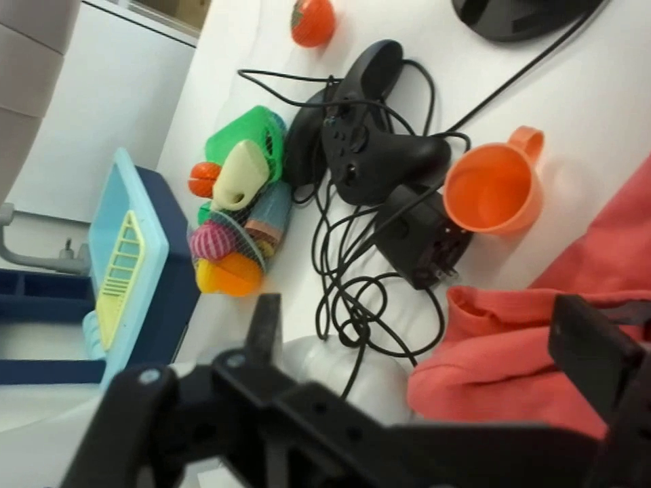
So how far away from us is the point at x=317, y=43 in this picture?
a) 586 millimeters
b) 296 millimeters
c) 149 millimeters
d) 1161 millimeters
a)
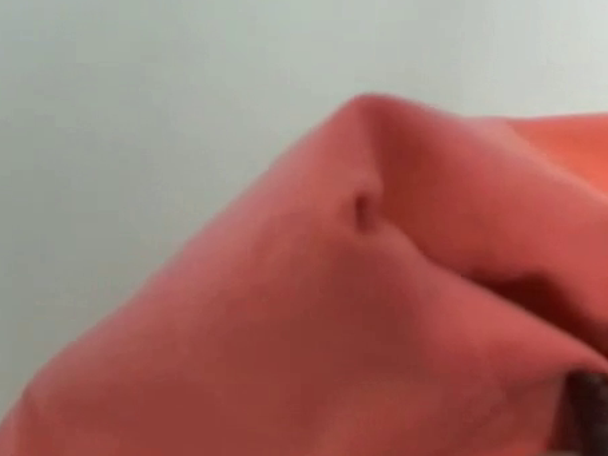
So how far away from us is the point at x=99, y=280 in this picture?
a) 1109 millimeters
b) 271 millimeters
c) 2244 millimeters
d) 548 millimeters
b)
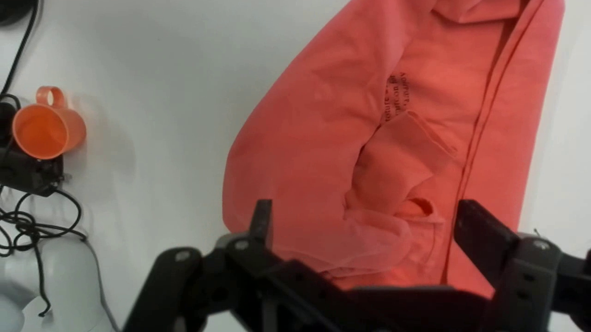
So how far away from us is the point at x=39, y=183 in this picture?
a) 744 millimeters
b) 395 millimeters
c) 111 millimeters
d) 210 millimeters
b)
